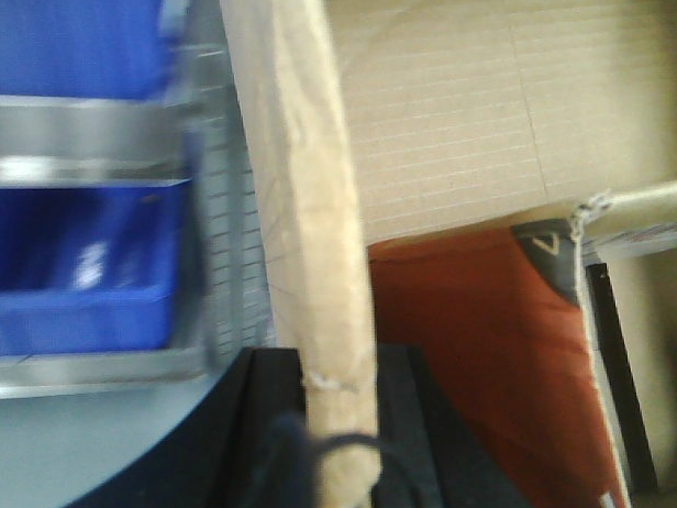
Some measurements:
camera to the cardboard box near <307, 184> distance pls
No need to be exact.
About 8 centimetres
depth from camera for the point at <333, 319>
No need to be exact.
About 8 centimetres
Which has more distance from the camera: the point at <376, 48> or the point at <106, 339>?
The point at <106, 339>
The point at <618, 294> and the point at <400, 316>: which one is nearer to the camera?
The point at <400, 316>
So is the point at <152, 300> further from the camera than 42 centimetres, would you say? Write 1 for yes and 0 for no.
1
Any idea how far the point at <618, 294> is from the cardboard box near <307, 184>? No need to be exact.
About 27 centimetres
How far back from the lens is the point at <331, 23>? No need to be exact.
About 28 centimetres
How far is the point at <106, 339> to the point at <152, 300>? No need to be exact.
About 14 centimetres
